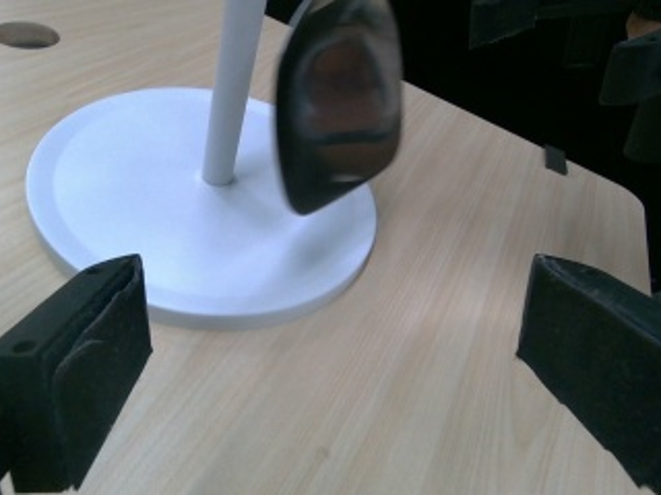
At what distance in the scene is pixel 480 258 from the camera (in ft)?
1.020

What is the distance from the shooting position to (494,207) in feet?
1.189

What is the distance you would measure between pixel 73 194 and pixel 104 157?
0.120ft

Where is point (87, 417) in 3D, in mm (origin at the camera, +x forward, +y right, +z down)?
(67, -39, 27)

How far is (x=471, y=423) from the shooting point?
8.63 inches

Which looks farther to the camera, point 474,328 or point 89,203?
point 474,328

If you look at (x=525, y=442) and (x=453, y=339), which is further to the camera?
(x=453, y=339)

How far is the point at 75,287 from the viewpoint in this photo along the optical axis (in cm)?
7.5

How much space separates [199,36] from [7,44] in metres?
0.164

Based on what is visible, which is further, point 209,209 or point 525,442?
point 209,209

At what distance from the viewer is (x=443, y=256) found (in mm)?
300

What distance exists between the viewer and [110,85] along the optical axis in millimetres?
322

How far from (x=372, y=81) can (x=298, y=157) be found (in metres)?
0.043

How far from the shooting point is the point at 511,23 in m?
0.257

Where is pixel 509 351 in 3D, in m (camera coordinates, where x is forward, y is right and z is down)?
(0.259, 0.099, 0.058)

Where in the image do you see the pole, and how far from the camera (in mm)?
(232, 91), 224 mm

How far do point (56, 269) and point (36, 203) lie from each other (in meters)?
0.039

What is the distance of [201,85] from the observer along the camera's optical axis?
14.13 inches
